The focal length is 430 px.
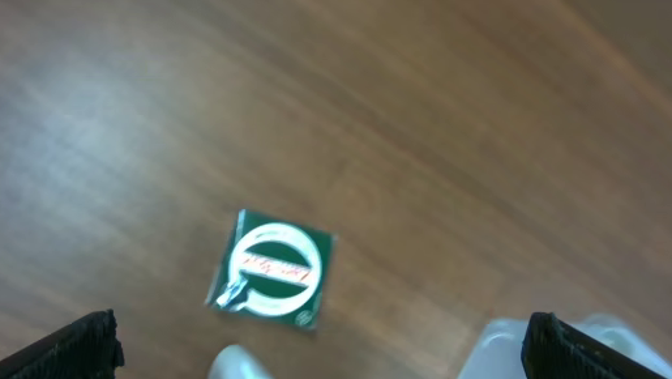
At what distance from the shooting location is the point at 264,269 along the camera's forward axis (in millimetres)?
259

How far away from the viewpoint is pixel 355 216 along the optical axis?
31.5 cm

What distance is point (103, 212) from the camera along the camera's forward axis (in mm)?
260

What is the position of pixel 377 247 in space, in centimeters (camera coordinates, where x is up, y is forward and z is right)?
(-4.3, 31.7, 3.1)

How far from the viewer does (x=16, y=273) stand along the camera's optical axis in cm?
23.9

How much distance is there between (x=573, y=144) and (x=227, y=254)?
330mm

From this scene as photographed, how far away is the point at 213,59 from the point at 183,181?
0.092 meters

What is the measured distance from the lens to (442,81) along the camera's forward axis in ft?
1.190

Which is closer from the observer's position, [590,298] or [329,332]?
[329,332]

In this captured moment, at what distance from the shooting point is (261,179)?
0.297 meters

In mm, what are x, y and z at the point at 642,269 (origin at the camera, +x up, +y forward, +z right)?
(-75, 400, 285)

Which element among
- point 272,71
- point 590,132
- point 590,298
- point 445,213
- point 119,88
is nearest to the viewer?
point 119,88

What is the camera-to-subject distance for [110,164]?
0.873 ft

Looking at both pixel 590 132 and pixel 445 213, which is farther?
pixel 590 132

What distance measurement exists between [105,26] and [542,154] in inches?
14.42

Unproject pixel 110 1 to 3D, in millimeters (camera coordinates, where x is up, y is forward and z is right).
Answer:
(130, 284, -156)

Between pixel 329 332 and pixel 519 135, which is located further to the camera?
pixel 519 135

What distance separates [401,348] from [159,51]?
27.2 centimetres

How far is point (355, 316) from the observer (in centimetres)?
30.2

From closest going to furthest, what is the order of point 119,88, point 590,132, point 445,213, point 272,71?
point 119,88 → point 272,71 → point 445,213 → point 590,132

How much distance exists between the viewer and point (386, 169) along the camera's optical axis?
0.331 metres

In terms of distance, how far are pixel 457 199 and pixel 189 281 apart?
0.213 metres

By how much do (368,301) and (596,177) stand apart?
25.7 cm
